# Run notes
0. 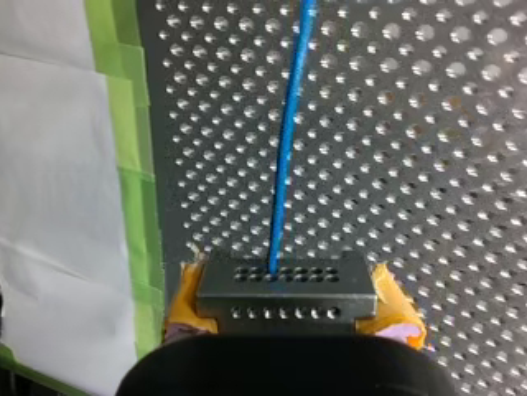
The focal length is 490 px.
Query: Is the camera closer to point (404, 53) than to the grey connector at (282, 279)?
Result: No.
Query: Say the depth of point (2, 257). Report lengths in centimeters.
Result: 65.7
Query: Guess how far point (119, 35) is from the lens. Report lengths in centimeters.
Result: 39.7
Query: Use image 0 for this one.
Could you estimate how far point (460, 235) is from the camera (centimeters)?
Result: 33.6
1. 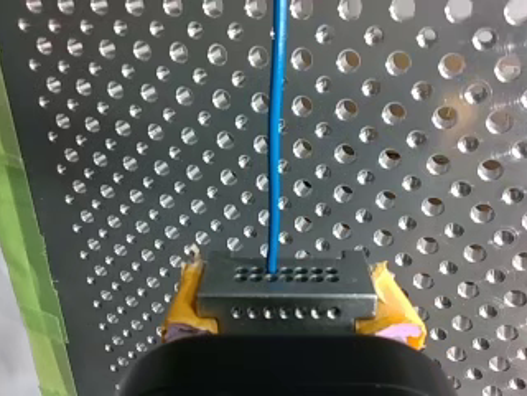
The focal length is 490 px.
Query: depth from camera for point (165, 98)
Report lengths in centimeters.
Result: 24.7
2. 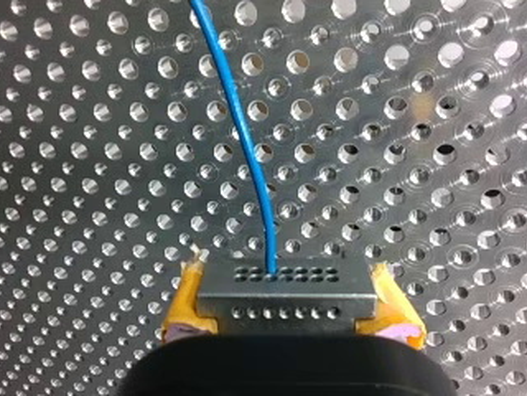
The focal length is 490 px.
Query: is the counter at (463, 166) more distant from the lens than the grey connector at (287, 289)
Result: Yes.
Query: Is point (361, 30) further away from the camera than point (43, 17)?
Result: No.
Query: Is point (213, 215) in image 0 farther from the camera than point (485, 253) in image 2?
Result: Yes.
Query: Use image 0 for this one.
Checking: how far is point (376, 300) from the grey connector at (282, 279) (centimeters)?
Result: 2.4
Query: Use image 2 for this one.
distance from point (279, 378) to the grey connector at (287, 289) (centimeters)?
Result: 4.3
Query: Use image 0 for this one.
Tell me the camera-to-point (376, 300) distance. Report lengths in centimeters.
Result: 11.9
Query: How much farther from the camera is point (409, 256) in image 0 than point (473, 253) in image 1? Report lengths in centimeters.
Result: 13.8
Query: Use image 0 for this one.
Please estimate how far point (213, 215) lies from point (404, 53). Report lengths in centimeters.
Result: 20.6
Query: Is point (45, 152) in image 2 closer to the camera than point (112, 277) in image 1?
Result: Yes.
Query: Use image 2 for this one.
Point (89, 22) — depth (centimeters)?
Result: 22.8
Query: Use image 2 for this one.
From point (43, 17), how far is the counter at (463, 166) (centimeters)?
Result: 19.9
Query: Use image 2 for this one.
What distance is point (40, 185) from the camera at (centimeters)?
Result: 28.2
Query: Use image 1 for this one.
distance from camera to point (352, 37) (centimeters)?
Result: 19.9
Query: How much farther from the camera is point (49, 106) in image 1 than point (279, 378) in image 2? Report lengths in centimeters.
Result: 19.8
